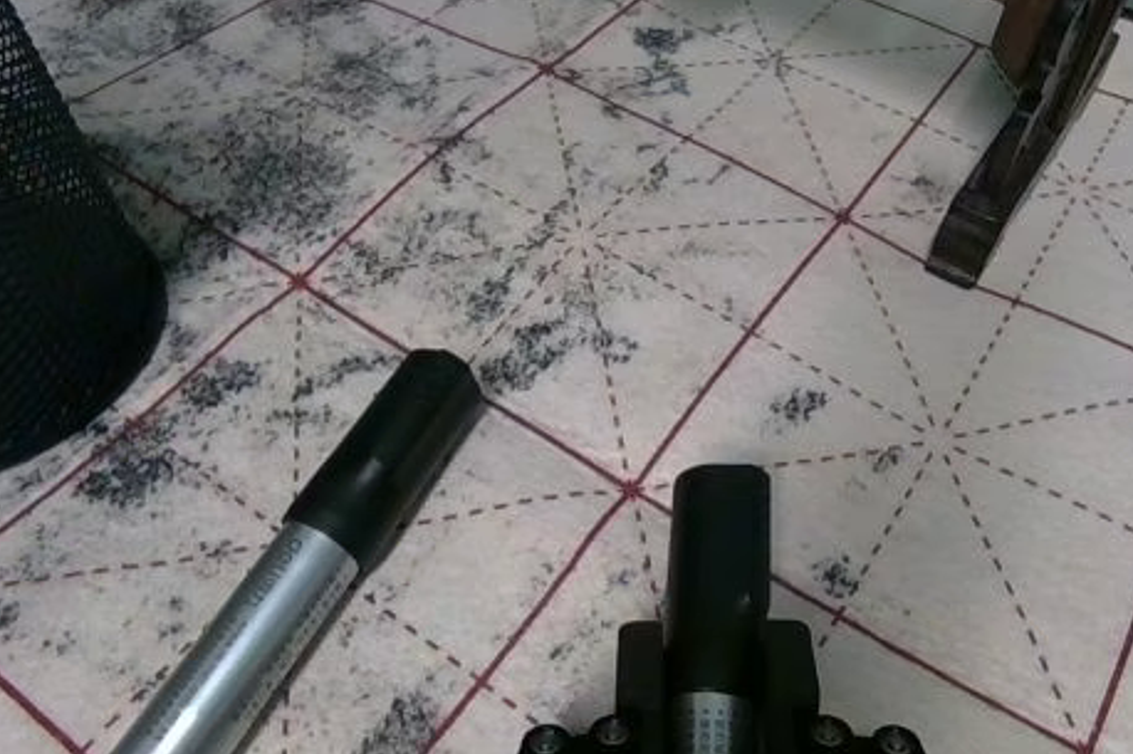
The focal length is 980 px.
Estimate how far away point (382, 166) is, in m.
0.262
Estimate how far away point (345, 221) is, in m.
0.250
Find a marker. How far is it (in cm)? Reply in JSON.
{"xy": [372, 480], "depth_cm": 18.9}
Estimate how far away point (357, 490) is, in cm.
18.7
